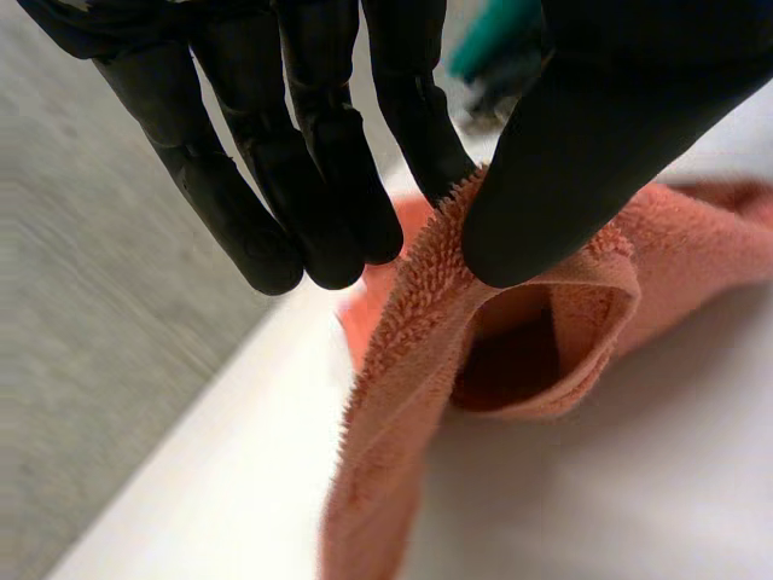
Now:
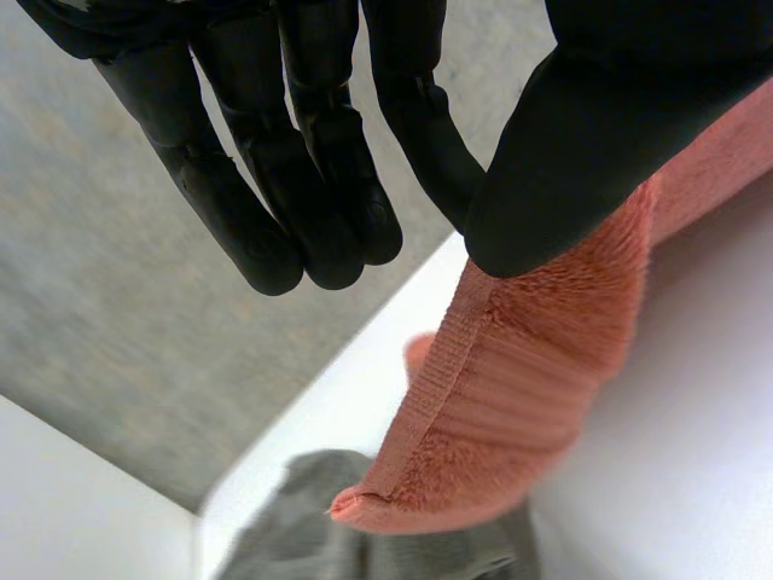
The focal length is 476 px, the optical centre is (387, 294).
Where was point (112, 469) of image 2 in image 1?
out of view
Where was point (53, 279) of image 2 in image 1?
out of view
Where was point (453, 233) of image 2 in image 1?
[208, 390]
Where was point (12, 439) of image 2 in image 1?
out of view
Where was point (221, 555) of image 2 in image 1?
out of view
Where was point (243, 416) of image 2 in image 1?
out of view
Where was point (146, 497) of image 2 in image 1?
out of view
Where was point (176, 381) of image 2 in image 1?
out of view
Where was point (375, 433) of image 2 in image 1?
out of view
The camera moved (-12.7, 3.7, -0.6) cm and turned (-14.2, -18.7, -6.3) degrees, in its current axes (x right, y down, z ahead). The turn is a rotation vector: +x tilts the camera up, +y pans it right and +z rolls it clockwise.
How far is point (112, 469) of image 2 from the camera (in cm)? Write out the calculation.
In image 1: out of view, so can't triangulate
Depth ≈ 59.0 cm
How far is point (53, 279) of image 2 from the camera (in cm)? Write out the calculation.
In image 1: out of view, so can't triangulate
Depth ≈ 55.5 cm
